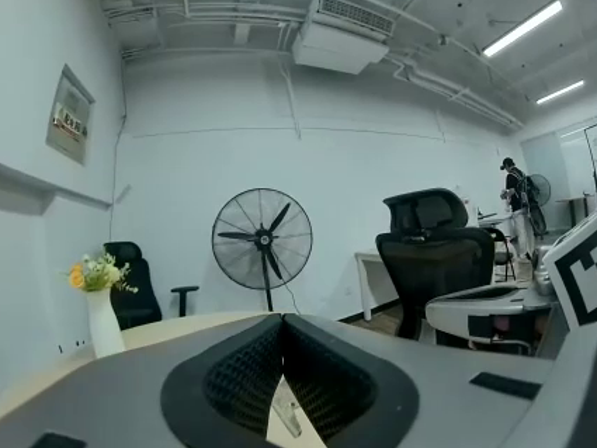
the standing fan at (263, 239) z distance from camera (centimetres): 163.6
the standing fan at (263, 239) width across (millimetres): 815
